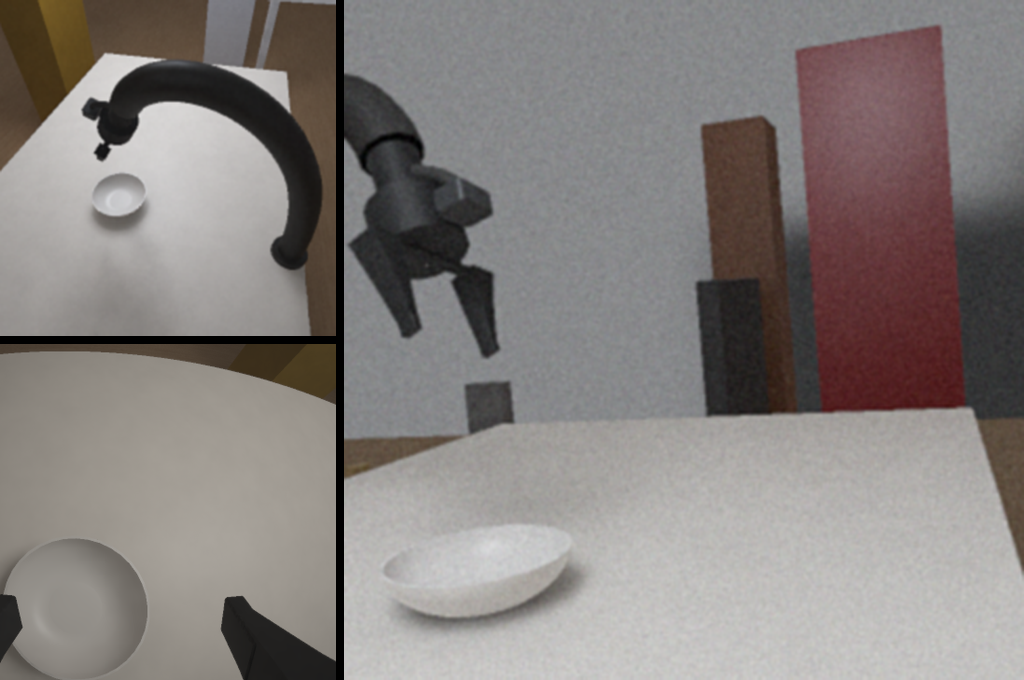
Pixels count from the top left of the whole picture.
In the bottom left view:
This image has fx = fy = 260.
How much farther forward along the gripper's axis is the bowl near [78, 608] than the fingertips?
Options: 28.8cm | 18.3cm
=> 18.3cm
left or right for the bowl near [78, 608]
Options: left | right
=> left
